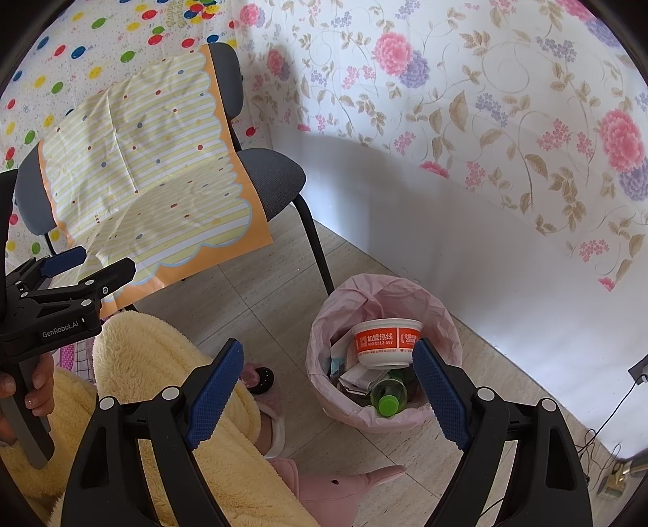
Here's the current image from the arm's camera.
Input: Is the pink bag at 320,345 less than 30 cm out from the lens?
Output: No.
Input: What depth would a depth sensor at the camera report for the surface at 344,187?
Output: 79.7 cm.
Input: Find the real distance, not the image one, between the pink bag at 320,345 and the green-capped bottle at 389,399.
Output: 15.2 cm.
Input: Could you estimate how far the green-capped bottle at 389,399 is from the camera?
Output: 33.5 cm.
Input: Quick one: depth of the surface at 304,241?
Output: 100.0 cm.
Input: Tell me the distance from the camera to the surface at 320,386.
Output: 36.5 cm.
